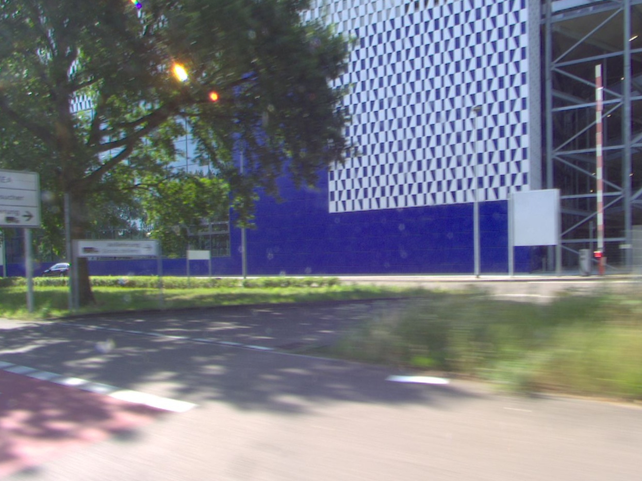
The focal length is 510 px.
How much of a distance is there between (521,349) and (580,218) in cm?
4180

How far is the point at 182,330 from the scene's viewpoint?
1003 centimetres

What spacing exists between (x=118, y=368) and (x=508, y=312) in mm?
5251

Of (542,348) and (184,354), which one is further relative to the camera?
(184,354)

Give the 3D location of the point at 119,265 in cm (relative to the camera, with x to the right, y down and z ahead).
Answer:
(-2016, 248, 5274)

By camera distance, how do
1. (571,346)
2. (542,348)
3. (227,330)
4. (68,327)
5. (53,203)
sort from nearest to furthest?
(571,346) < (542,348) < (227,330) < (68,327) < (53,203)

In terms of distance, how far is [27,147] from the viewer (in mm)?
17874

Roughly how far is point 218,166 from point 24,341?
44.6ft

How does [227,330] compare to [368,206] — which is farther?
[368,206]

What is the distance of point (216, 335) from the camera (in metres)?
9.35

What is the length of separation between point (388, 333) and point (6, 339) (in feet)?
25.0

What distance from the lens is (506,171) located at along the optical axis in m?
32.1

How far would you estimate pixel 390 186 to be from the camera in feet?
120

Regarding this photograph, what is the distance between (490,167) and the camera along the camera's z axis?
32618 millimetres

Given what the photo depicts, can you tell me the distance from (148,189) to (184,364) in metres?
16.5

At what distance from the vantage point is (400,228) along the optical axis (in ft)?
118

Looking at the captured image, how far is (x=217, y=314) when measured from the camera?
12969mm

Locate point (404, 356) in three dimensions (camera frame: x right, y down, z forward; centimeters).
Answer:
(107, 142, 631)

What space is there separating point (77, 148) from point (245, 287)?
38.2 ft

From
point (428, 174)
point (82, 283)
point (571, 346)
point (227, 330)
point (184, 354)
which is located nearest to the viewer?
point (571, 346)

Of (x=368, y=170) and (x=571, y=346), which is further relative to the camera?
(x=368, y=170)

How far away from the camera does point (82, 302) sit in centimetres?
1619

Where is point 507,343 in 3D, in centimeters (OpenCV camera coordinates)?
(204, 108, 534)
